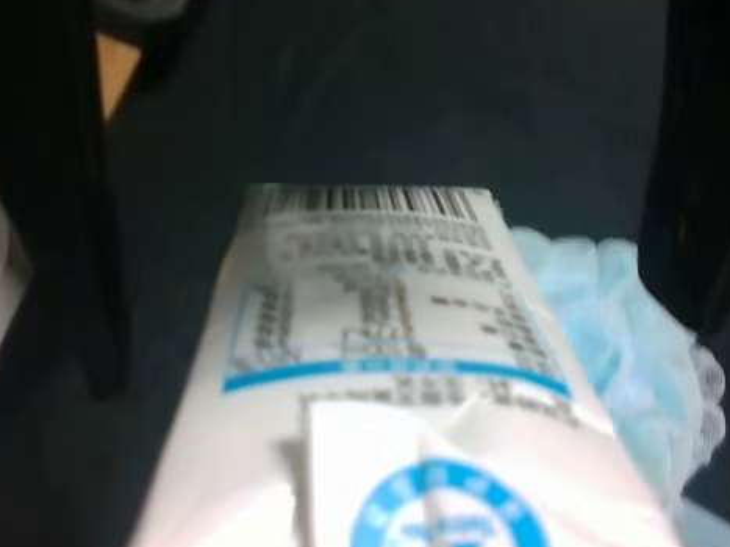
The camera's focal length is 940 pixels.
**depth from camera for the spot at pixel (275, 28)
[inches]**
18.9 in

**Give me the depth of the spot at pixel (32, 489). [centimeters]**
38.1 cm

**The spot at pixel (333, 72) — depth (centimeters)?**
47.9 cm

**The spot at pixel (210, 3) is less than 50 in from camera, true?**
Yes

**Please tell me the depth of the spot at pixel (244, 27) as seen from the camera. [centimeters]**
47.6 cm

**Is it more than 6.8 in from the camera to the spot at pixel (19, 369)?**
Yes

